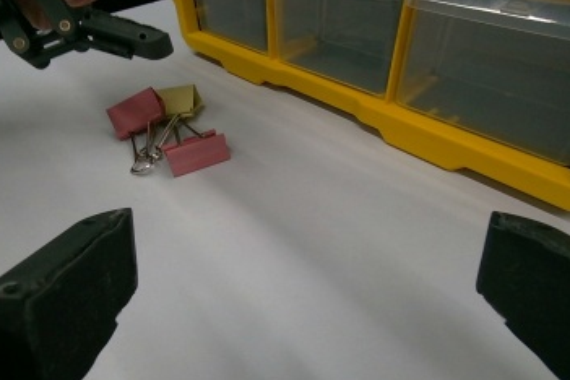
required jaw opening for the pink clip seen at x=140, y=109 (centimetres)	2.8
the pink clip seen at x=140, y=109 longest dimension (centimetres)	4.1
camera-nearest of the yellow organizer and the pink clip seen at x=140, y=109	yellow organizer
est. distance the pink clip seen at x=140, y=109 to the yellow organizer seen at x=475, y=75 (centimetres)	23.2
